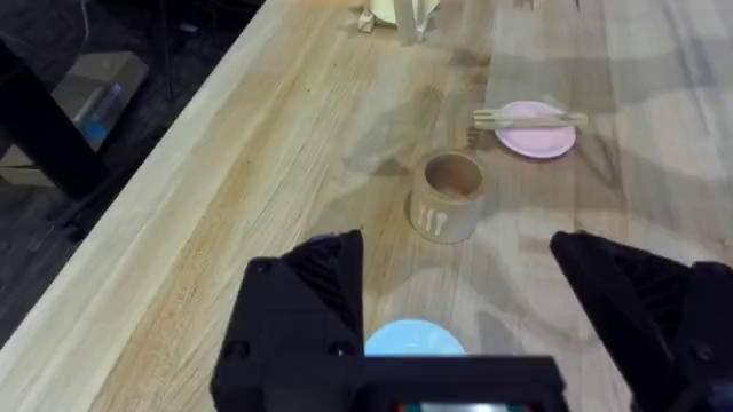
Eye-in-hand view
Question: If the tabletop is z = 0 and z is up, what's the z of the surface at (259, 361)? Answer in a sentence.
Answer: Relative to the tabletop, the height of the surface at (259, 361) is 21.9 cm.

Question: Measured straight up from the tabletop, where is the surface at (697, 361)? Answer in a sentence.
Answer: Measured up from the tabletop, the surface at (697, 361) is at 22.1 cm.

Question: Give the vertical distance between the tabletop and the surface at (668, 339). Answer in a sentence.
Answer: The surface at (668, 339) is 21.6 cm above the tabletop.

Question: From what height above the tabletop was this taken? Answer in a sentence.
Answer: The camera is 30.6 cm above the tabletop.

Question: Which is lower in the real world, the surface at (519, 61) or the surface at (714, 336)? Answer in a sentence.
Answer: Of the surface at (519, 61) and the surface at (714, 336), the surface at (519, 61) is lower.

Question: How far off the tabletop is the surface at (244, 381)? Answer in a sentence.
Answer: Relative to the tabletop, the height of the surface at (244, 381) is 22.1 cm.

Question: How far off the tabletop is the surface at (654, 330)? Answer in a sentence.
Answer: Measured up from the tabletop, the surface at (654, 330) is at 21.3 cm.

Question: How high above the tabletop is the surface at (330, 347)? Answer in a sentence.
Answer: Relative to the tabletop, the height of the surface at (330, 347) is 21.9 cm.

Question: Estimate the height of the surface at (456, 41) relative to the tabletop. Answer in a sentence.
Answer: Measured up from the tabletop, the surface at (456, 41) is at 0.0 cm.

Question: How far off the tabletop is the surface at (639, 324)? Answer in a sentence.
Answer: The surface at (639, 324) is 21.0 cm above the tabletop.

